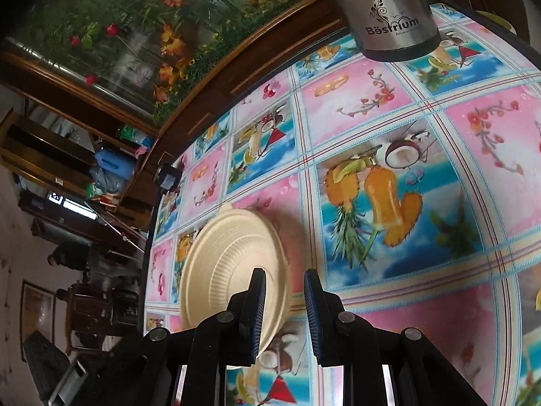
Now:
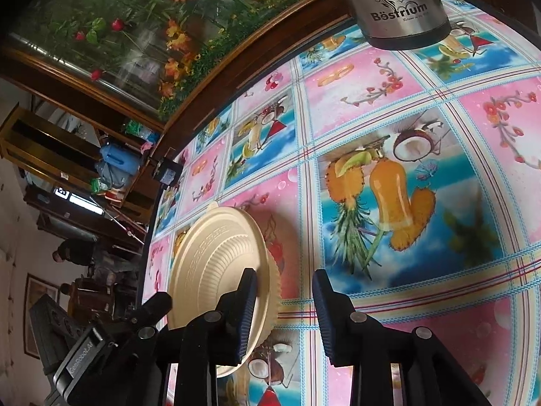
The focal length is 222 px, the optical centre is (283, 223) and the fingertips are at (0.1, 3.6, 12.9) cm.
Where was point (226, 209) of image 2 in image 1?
[238, 211]
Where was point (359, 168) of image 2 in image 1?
[355, 175]
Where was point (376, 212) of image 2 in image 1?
[370, 214]
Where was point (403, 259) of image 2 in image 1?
[395, 254]
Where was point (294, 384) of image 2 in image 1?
[302, 371]
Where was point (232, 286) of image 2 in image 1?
[242, 286]
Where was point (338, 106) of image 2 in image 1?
[334, 116]
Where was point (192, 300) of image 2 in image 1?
[203, 300]
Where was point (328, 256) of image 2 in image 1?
[329, 253]
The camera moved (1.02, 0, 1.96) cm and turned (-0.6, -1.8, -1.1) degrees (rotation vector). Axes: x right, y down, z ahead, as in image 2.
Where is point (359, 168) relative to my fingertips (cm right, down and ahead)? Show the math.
Same point in image 1: (355, 175)
Lens distortion: small
Without the rotation = (355, 175) rotated by (0.6, 1.8, 1.1) degrees = (364, 174)
Shift in y = 174 - 168 = 6 px, too small to triangulate
Depth by eye: about 16.4 cm
Right of the camera: about 6.0 cm
Down from the camera: about -4.3 cm
Offset = (right, down, depth) - fingertips = (6.0, -4.3, 16.4) - (0.1, 3.6, 12.9) = (5.9, -7.9, 3.5) cm
Between the fingers? no
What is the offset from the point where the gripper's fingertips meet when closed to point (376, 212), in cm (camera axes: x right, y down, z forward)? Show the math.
Same point in image 1: (370, 214)
Lens distortion: small
Without the rotation = (370, 214) rotated by (0.6, 1.8, 1.1) degrees = (378, 213)
Shift in x = 378 - 376 = 2 px, too small to triangulate
Depth by eye: about 14.4 cm
Right of the camera: about 6.4 cm
Down from the camera: about -0.7 cm
Offset = (right, down, depth) - fingertips = (6.4, -0.7, 14.4) - (0.1, 3.6, 12.9) = (6.3, -4.3, 1.5) cm
Between the fingers? no
